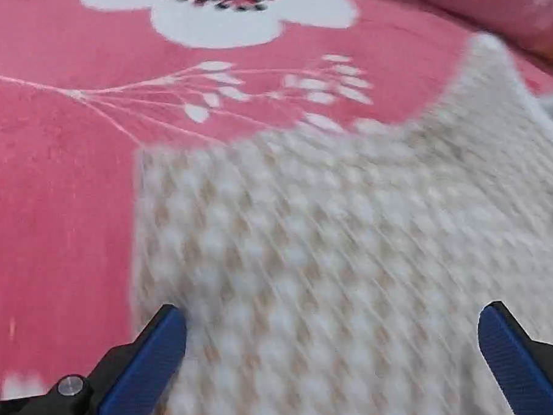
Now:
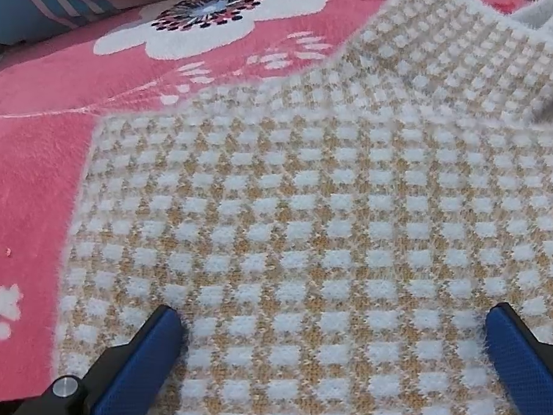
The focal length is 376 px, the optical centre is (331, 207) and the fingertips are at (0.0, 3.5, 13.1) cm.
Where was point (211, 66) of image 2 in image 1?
[241, 74]
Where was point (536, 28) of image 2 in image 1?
out of view
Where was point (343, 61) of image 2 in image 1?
[416, 136]
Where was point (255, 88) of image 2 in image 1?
[314, 139]
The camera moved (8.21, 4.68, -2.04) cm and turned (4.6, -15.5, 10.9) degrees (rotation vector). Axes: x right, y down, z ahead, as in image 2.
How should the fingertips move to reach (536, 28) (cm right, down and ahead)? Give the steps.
Match in image 1: out of view, so can't triangulate
Depth ≈ 20.8 cm
Right of the camera ≈ 14.0 cm
Down from the camera ≈ -12.2 cm
From the fingertips = (right, down, depth) - fingertips = (14.0, -12.2, 20.8) - (0.0, 3.5, 13.1) = (14.0, -15.7, 7.7) cm
If I closed now, would that point be between the fingertips? no
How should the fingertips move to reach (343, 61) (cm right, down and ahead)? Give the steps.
Match in image 1: (416, 136)
Lens distortion: small
With the camera's turn undone = (416, 136) rotated by (-4.6, 15.5, -10.9) degrees = (516, 135)
Parallax in x = 516 - 343 = 173 px
Pixels from centre = 516 - 331 = 185 px
Depth = (focal length × move right - pixels from centre × move ahead) / parallax = (376 × 8.21 - 185 × (-2.04)) / 173 = (3086.96 - (-377.4)) / 173 = 3464.36 / 173 = 20.0 cm
Right of the camera ≈ 0.7 cm
Down from the camera ≈ -8.2 cm
From the fingertips = (right, down, depth) - fingertips = (0.7, -8.2, 20.0) - (0.0, 3.5, 13.1) = (0.7, -11.7, 6.9) cm
If I closed now, would that point be between the fingertips? no
